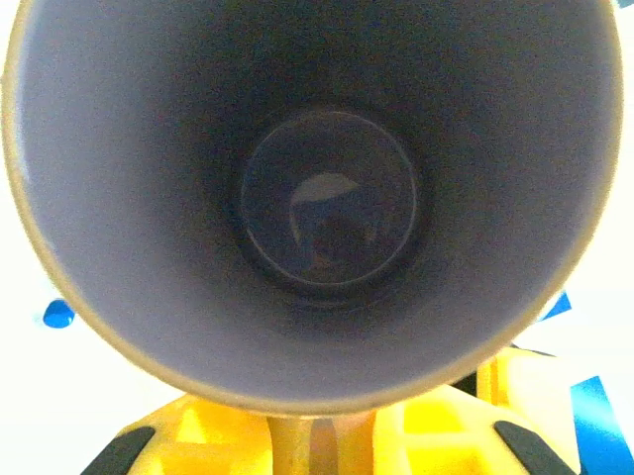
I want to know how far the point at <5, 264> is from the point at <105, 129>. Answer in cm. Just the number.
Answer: 48.4
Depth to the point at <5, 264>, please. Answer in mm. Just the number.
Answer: 435
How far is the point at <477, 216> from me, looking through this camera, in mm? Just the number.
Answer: 86
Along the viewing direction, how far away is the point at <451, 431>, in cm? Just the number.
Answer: 6.1
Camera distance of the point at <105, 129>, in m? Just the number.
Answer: 0.070
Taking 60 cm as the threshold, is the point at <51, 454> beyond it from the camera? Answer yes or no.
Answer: no
